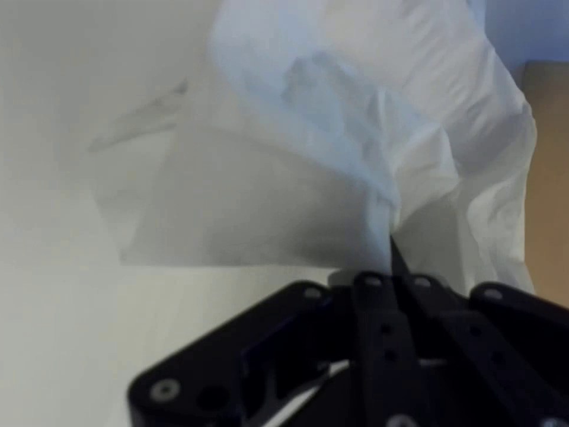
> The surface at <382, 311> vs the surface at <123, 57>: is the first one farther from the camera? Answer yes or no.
no
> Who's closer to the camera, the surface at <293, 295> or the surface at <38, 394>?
surface at <293, 295>
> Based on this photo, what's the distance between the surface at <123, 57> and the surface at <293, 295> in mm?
96
